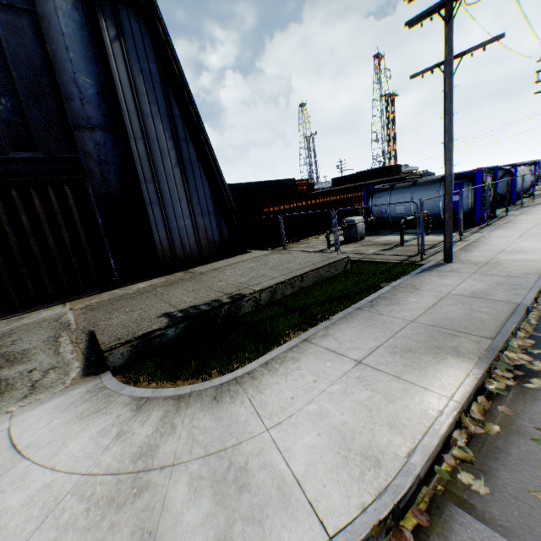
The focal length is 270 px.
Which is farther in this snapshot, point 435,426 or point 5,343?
point 5,343

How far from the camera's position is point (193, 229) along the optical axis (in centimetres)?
1292

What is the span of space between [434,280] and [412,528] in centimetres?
666

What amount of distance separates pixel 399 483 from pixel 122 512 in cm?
278

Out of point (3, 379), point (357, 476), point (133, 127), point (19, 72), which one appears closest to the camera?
point (357, 476)

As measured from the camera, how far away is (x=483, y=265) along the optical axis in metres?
8.30

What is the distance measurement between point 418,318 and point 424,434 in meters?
3.11

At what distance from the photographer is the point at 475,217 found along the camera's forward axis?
47.9 feet

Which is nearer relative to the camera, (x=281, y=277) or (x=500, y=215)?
(x=281, y=277)

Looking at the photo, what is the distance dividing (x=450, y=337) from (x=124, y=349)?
21.0 feet

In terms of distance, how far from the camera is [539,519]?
92.4 inches

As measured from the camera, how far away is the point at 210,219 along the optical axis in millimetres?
13414

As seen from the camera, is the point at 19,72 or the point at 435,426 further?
the point at 19,72

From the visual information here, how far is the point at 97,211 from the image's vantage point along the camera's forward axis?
33.8 ft

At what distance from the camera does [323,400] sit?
12.6 ft

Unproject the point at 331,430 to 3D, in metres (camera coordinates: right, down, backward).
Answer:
(0.75, 1.97, -3.33)

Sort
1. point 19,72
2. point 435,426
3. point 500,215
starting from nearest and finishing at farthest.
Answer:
1. point 435,426
2. point 19,72
3. point 500,215

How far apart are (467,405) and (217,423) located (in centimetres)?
336

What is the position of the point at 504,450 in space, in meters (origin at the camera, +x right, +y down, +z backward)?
(2.57, 1.98, -2.97)

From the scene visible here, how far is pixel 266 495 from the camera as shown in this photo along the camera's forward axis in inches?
106

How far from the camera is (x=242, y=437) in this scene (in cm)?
344

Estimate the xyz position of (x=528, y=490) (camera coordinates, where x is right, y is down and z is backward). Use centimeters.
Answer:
(244, 208, -255)

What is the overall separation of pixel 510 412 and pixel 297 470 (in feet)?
9.14
